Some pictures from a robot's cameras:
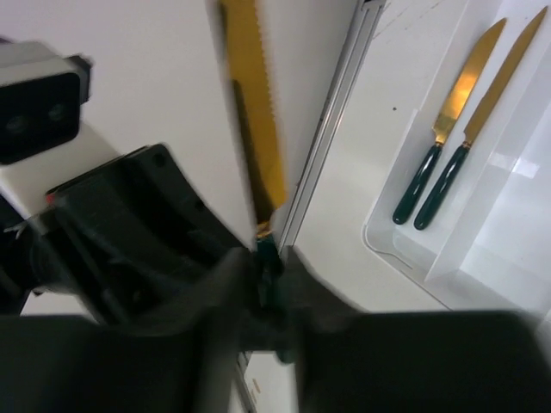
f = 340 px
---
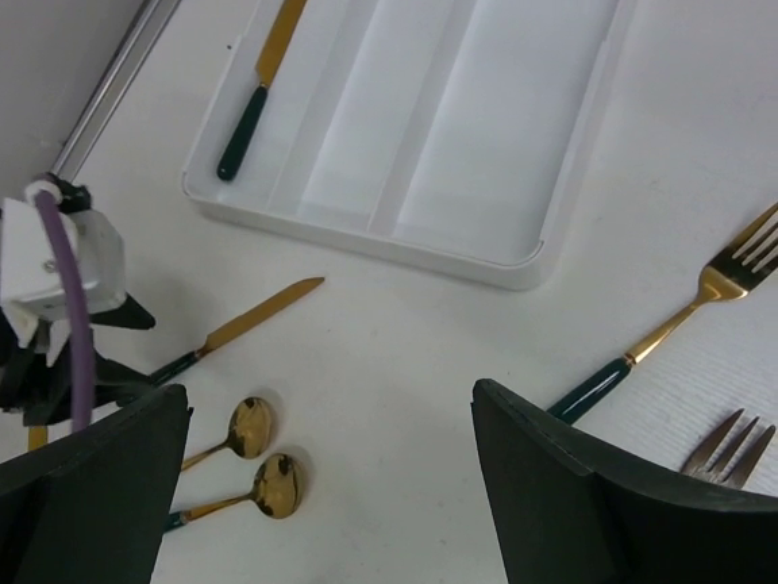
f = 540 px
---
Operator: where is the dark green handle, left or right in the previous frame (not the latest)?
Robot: Right
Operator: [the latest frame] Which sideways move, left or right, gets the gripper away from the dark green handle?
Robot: Right
